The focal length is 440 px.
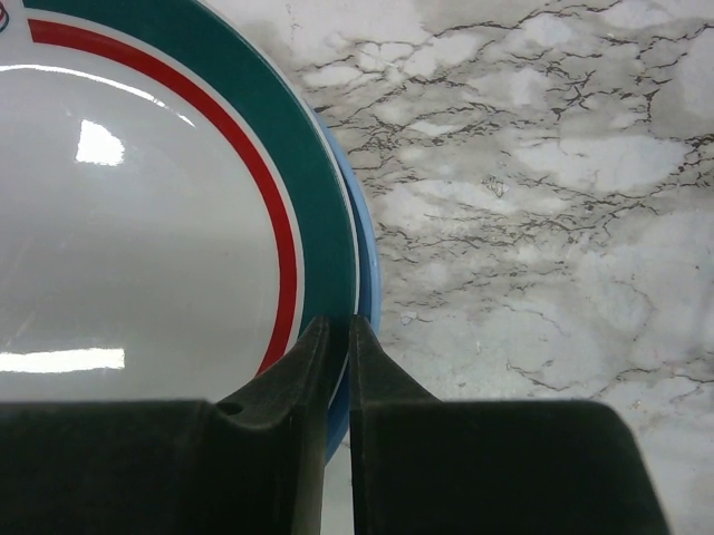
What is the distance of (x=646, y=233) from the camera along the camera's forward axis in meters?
0.192

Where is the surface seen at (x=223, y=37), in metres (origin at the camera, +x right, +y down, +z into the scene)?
(-0.043, -0.073, 0.136)

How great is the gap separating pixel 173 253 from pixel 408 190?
0.099m

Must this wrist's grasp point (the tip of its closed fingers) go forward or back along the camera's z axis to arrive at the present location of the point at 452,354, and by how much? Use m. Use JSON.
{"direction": "forward", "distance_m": 0.043}

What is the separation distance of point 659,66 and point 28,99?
0.250 metres

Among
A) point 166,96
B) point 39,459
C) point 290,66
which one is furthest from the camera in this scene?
point 290,66

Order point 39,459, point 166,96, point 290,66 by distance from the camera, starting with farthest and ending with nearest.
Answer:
point 290,66 > point 166,96 > point 39,459

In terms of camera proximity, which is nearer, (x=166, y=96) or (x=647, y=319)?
(x=166, y=96)

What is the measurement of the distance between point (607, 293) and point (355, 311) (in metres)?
0.119

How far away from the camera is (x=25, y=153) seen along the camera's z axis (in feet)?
0.497

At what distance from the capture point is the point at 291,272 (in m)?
0.155

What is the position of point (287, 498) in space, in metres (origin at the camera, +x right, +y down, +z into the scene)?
(-0.010, 0.032, 0.061)

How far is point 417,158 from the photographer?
0.621 ft

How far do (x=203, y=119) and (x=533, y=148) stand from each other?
136 millimetres

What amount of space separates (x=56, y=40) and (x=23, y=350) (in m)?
0.107

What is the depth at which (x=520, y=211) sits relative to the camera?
191 millimetres

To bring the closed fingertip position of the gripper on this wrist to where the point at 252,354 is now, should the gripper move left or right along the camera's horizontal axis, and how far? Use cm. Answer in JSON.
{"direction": "left", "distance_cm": 3.4}

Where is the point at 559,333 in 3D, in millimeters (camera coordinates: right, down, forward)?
(88, 28, 193)

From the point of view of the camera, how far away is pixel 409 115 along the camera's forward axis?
7.43 inches

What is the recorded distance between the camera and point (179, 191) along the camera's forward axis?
0.157 m

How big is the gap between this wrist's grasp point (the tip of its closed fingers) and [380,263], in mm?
50

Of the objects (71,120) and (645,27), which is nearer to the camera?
(71,120)

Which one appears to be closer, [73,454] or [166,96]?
[73,454]

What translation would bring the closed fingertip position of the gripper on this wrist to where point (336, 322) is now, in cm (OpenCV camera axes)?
(-0.2, -0.1, 0.3)

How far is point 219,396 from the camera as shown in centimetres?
16.5

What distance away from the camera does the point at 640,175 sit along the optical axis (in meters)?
0.192

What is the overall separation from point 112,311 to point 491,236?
0.155m
